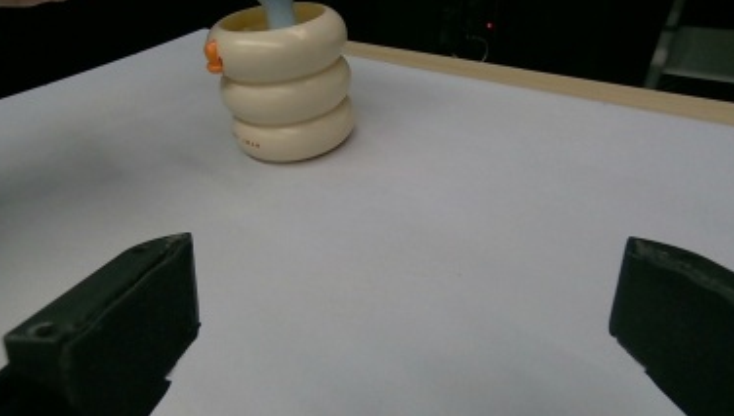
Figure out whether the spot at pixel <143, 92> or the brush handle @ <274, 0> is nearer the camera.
the brush handle @ <274, 0>
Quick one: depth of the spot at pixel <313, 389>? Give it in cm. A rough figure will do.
19 cm
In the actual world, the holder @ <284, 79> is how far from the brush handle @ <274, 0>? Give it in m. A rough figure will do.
0.06 m
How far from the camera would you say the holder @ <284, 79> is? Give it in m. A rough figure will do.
0.29 m
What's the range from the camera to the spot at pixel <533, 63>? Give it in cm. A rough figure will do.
150 cm
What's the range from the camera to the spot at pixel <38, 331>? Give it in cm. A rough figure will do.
6 cm
